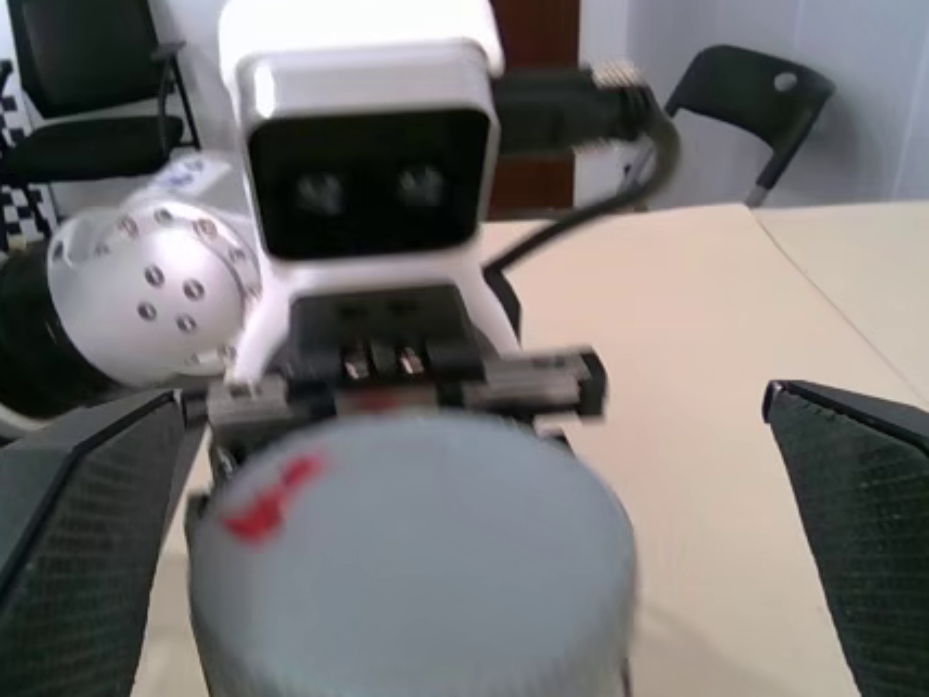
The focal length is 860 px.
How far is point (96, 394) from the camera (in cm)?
27.1
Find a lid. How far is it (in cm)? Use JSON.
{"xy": [406, 528], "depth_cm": 8.9}
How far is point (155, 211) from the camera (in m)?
0.24
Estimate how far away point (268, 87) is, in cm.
13.5
